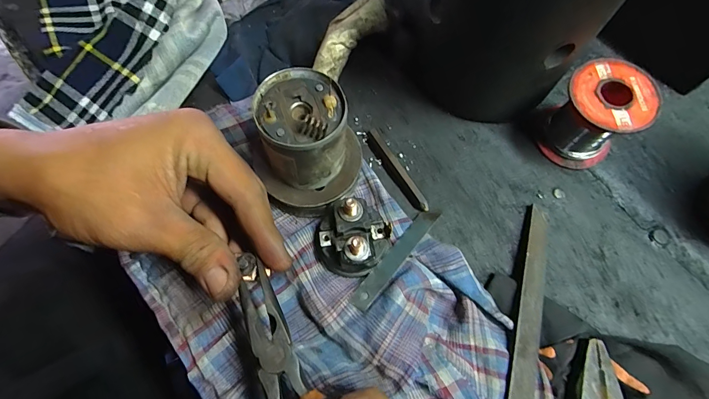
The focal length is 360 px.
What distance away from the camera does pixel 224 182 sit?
7.51 inches

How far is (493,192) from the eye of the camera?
0.256m

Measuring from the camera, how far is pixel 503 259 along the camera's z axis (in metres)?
0.238

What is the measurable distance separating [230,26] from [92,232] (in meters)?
0.213

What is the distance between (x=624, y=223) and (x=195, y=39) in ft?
1.124

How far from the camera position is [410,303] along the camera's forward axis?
0.207 m

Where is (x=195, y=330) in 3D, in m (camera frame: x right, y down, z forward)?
(-0.092, 0.076, 0.208)

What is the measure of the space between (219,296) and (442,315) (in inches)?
5.18

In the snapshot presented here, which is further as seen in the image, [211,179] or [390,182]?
[390,182]

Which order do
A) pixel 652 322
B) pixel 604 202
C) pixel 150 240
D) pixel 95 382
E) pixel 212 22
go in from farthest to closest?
pixel 95 382
pixel 212 22
pixel 604 202
pixel 652 322
pixel 150 240

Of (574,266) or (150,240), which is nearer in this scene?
(150,240)

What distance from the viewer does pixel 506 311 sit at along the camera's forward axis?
0.720ft

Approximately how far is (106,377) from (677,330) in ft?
1.597

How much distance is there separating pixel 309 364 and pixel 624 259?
214 mm

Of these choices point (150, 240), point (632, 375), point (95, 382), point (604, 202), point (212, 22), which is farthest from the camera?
point (95, 382)

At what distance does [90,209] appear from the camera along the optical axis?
166 millimetres

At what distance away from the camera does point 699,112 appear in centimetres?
28.6

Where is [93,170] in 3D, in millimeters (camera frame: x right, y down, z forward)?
(-124, -14, 171)

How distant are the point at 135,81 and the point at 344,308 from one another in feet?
0.712

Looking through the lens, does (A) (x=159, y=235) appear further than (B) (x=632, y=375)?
No

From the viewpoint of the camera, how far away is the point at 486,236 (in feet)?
0.804

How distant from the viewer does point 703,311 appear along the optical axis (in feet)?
0.750

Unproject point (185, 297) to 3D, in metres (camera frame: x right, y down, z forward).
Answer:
(-0.102, 0.059, 0.217)
